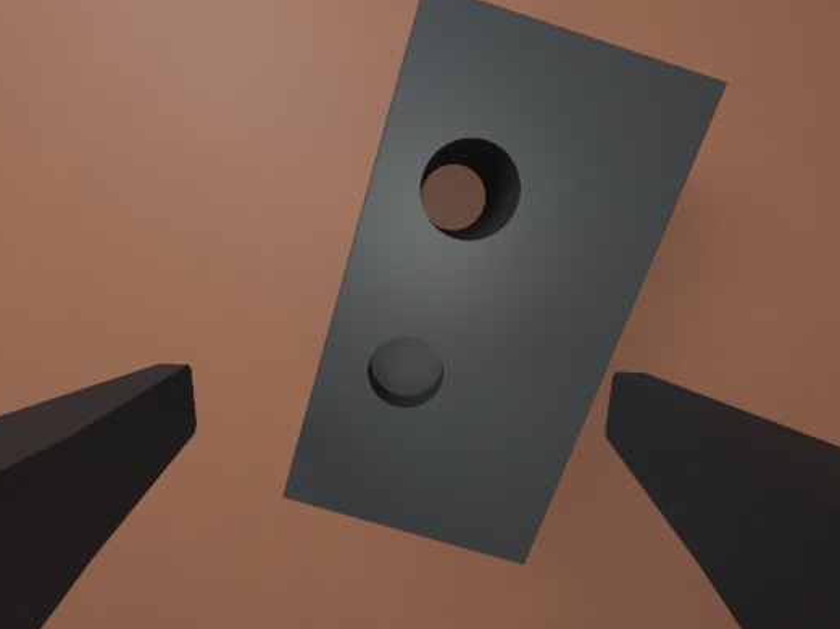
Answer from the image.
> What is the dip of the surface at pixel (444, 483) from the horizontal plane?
0°
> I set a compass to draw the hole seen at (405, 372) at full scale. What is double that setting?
1 in
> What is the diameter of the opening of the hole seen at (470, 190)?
1 in
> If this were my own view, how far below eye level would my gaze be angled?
75°
